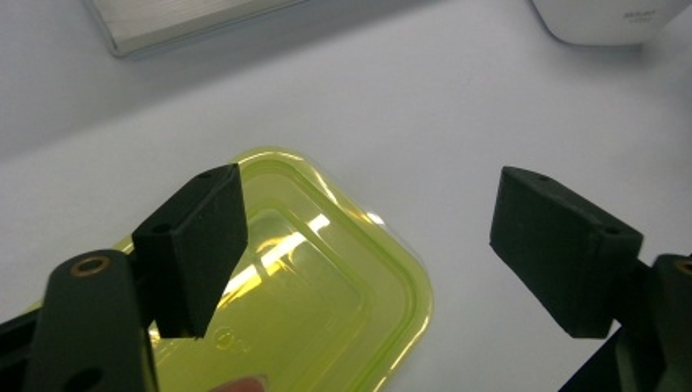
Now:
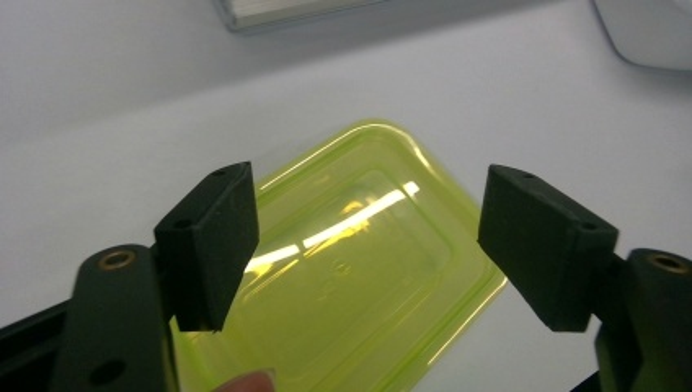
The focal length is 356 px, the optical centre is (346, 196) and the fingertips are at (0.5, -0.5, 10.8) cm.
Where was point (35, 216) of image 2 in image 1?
out of view
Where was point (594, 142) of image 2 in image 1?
[535, 136]
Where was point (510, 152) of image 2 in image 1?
[442, 164]
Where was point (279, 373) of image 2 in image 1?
out of view
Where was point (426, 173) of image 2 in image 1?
[332, 206]
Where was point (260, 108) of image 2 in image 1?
[149, 144]
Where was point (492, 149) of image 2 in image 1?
[421, 163]
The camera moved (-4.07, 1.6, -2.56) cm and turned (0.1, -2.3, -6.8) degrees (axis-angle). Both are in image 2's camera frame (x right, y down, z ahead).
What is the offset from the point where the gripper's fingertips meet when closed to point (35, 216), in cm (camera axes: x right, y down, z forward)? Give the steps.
Same point in image 1: out of view, so can't triangulate
Depth by eye ≈ 19.0 cm
Right of the camera ≈ -16.8 cm
Down from the camera ≈ 1.1 cm
Offset = (right, down, depth) − fingertips = (-16.8, 1.1, 19.0) − (0.5, -0.5, 10.8) = (-17.3, 1.6, 8.2) cm
Would closing now pinch that exact spot? no
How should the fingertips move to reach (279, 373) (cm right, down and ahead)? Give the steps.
Same point in image 1: out of view, so can't triangulate
Depth by eye ≈ 18.0 cm
Right of the camera = (x − centre x) × depth ÷ focal length = (279 − 346) × 18.0 ÷ 356 = -3.4 cm
Down from the camera = (y − centre y) × depth ÷ focal length = (373 − 196) × 18.0 ÷ 356 = 8.9 cm
Offset = (right, down, depth) − fingertips = (-3.4, 8.9, 18.0) − (0.5, -0.5, 10.8) = (-3.9, 9.4, 7.2) cm
Would closing now pinch that exact spot? no
